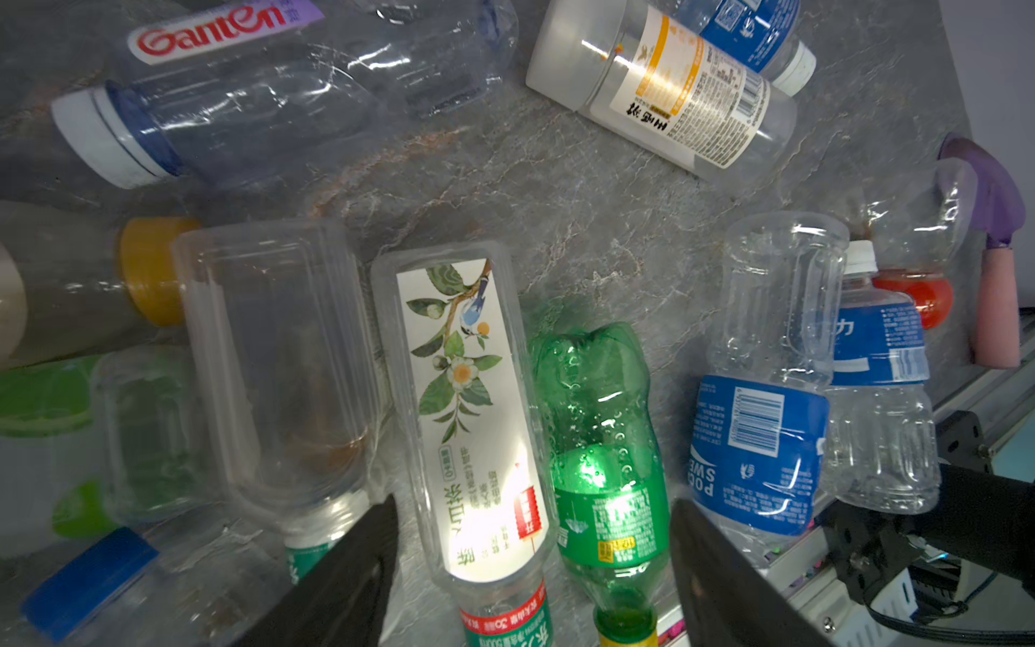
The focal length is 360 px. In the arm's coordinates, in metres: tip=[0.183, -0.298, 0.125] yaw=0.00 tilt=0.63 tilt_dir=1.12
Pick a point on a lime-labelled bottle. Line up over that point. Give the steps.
Lime-labelled bottle: at (591, 367)
Where the gripper would land: (479, 468)
Gap right in the picture ≈ 0.055 m
Gap up in the picture ≈ 0.037 m
Picture right, in the arm's axes = (cos(yaw), sin(yaw)) = (cos(0.00), sin(0.00)) = (1.000, 0.000)
Picture up, in the arm's axes = (-sin(yaw), cos(yaw)) = (0.000, 1.000)
Move = gap right * picture right + gap up * picture up = 0.055 * (1.000, 0.000) + 0.037 * (0.000, 1.000) = (0.055, 0.037) m
New position = tip + move = (0.183, -0.298) + (0.055, 0.037) = (0.238, -0.261) m
Length of the move = sqrt(0.055^2 + 0.037^2) = 0.066 m
Lined up already (within 0.02 m)? 0.066 >= 0.02, so no
